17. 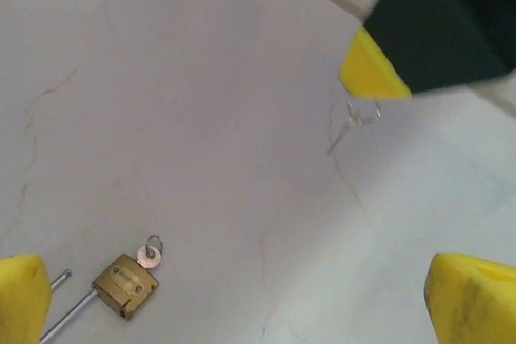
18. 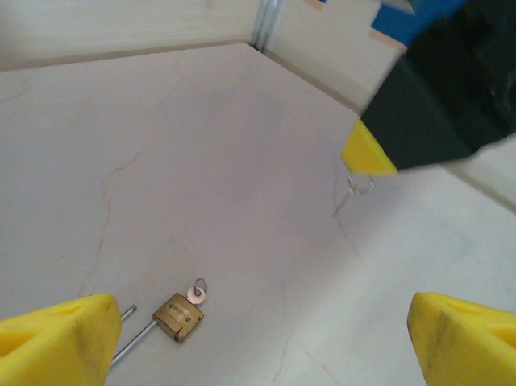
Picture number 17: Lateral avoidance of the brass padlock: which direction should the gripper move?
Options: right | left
right
